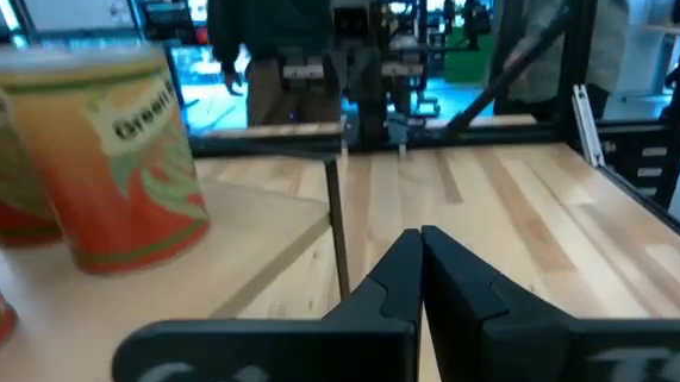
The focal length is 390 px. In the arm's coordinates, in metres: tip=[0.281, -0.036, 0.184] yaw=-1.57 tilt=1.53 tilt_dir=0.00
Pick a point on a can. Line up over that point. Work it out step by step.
Can: pixel (94, 111)
Where the gripper would land: below the picture
Offset right in the picture ≈ -0.128 m
Offset up in the picture ≈ 0.061 m
Picture right, in the arm's axes = (cos(yaw), sin(yaw)) = (cos(-1.57), sin(-1.57)) = (0.001, -1.000)
Picture up, in the arm's axes = (-sin(yaw), cos(yaw)) = (1.000, 0.001)
Move = offset right · picture right + offset up · picture up = -0.128 · (0.001, -1.000) + 0.061 · (1.000, 0.001) = (0.061, 0.128) m
Goal = tip + move = (0.281, -0.036) + (0.061, 0.128) = (0.342, 0.092) m
Length of the move = √(0.061² + 0.128²) = 0.142 m
Lined up already (within 0.02 m)? 0.142 ≥ 0.02, so no
